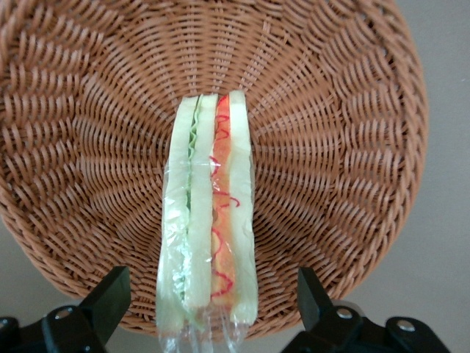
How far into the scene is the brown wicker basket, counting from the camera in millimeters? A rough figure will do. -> about 216 millimetres
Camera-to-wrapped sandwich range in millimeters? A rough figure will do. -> about 135 millimetres
